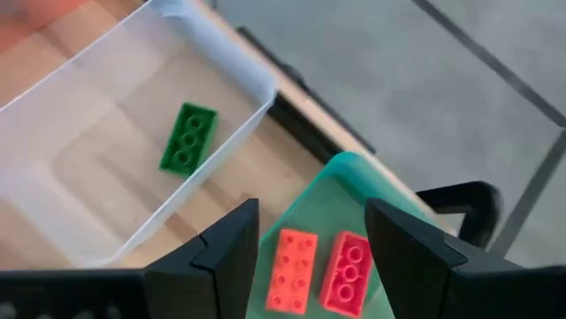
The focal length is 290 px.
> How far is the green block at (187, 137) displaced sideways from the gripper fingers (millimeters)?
98 left
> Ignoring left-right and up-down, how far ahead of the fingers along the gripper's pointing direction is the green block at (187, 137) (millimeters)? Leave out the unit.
145
